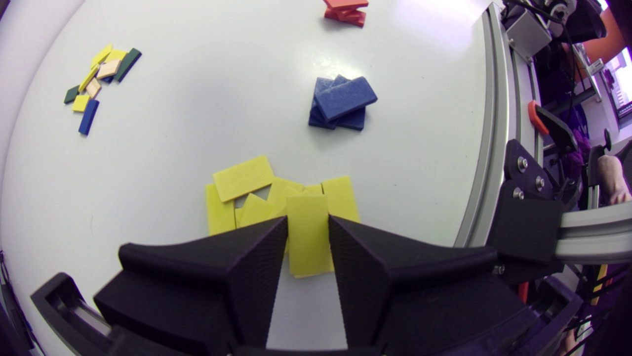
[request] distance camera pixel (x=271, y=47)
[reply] 187mm
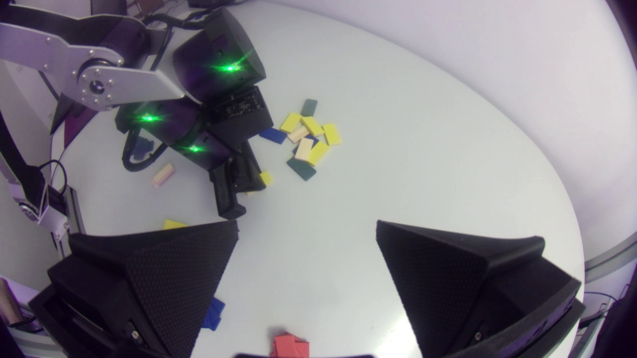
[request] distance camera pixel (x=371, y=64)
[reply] 487mm
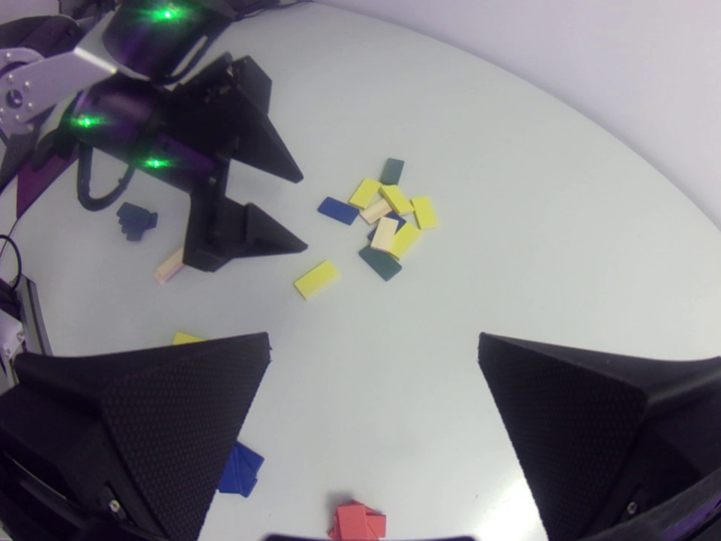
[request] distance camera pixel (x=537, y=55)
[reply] 446mm
